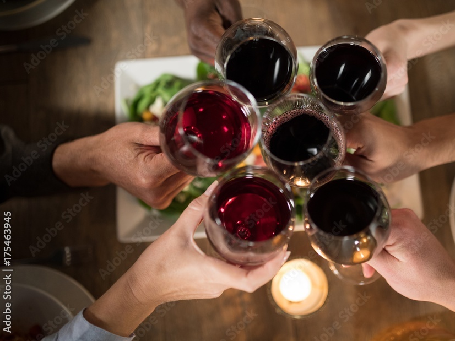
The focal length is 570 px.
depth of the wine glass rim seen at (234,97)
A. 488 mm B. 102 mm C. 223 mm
A
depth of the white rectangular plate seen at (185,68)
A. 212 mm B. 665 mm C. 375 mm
B
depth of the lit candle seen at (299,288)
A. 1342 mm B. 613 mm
B
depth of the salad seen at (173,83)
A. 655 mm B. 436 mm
A
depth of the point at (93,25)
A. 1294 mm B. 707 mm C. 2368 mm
B
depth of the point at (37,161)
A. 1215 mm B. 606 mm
B
